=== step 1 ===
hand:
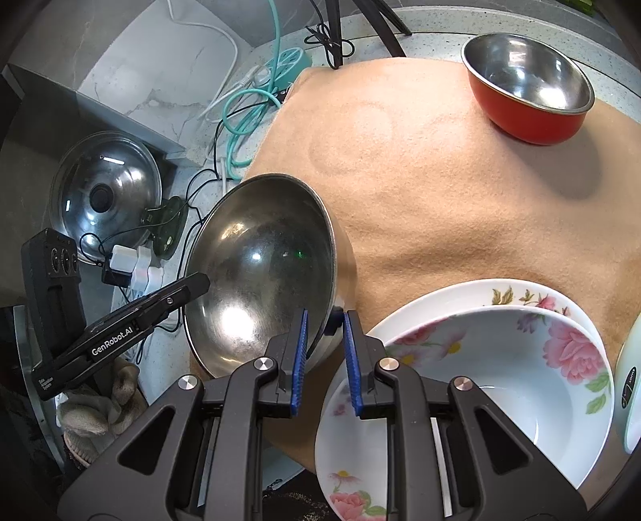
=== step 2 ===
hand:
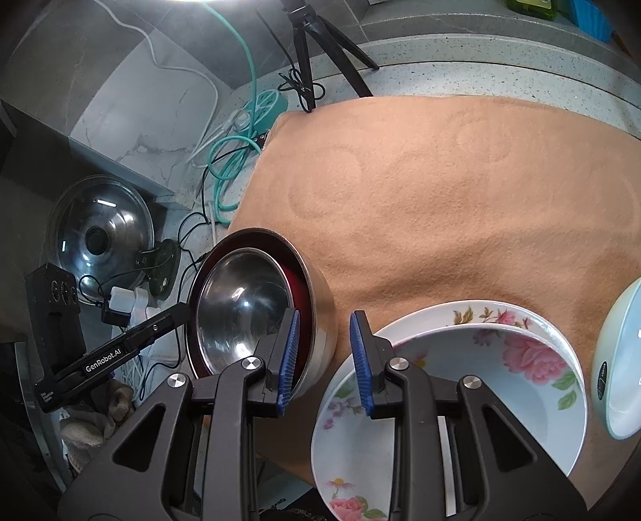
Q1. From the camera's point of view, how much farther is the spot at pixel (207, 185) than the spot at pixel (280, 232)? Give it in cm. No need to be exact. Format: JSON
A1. {"answer_cm": 20}

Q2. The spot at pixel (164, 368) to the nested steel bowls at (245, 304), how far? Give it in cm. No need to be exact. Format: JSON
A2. {"answer_cm": 34}

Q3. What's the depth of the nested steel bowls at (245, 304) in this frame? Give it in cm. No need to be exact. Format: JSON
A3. {"answer_cm": 20}

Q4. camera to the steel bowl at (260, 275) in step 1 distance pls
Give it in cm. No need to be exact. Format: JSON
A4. {"answer_cm": 19}

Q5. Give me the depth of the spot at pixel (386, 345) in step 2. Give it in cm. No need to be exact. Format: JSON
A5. {"answer_cm": 9}

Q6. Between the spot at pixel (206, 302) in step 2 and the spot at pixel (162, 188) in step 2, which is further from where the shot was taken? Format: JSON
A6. {"answer": "spot at pixel (162, 188) in step 2"}

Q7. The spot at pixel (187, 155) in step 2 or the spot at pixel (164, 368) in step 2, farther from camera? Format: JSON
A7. {"answer": "spot at pixel (187, 155) in step 2"}

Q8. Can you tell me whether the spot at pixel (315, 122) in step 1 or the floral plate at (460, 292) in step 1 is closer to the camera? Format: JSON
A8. {"answer": "floral plate at (460, 292) in step 1"}

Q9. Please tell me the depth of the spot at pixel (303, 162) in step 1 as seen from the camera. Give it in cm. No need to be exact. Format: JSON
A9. {"answer_cm": 24}

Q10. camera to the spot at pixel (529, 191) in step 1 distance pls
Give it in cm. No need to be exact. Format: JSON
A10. {"answer_cm": 12}

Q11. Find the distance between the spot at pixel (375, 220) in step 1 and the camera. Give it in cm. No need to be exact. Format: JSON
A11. {"answer_cm": 18}

